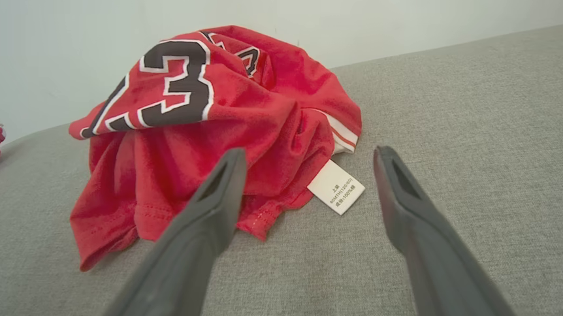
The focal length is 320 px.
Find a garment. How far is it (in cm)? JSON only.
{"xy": [226, 89], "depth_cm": 19.6}
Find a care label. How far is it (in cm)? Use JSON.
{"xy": [336, 188], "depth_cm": 22.5}
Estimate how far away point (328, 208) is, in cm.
22.4
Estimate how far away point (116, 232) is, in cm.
23.1
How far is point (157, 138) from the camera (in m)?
0.196
